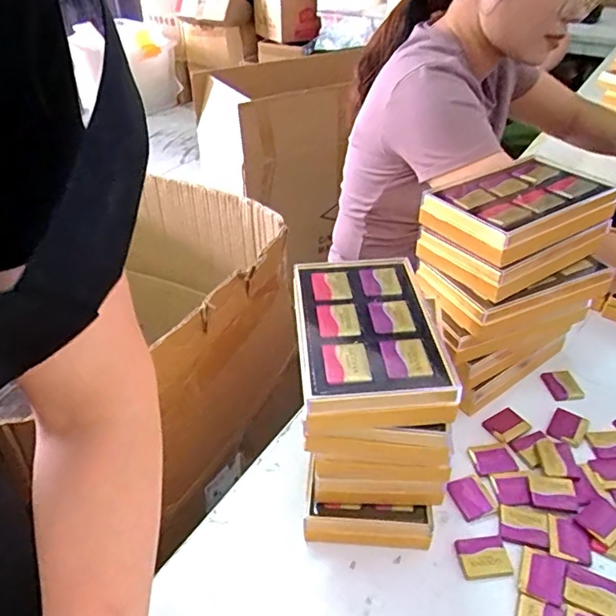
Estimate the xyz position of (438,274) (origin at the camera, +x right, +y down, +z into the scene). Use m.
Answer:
(0.132, -0.034, 0.548)

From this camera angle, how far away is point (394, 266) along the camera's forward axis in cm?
49.5

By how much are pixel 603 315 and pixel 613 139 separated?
34.2 cm

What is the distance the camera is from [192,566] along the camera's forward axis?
0.456 m

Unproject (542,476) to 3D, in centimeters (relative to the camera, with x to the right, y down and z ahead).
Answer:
(21.9, 15.7, 50.4)

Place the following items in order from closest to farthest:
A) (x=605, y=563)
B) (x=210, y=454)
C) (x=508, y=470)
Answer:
(x=605, y=563) → (x=508, y=470) → (x=210, y=454)

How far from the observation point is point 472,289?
0.517 m

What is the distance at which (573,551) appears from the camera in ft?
1.474

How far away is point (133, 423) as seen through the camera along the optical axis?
308 mm

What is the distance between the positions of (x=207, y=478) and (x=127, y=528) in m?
0.369

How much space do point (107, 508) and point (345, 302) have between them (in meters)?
0.236

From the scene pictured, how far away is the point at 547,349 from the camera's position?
626 mm

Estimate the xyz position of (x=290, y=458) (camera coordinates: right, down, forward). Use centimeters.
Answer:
(-1.7, 15.0, 53.6)

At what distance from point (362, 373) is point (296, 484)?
191 millimetres

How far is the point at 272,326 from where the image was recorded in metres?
0.729

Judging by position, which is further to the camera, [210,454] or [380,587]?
[210,454]

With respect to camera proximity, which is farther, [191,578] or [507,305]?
[507,305]

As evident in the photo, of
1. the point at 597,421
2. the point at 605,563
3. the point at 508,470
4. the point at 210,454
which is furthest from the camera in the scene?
the point at 210,454

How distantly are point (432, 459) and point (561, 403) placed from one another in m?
0.264

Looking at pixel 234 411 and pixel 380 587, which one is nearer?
pixel 380 587

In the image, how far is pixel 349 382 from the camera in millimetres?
374

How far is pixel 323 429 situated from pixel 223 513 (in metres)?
0.168

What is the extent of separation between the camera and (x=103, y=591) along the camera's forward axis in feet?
0.973
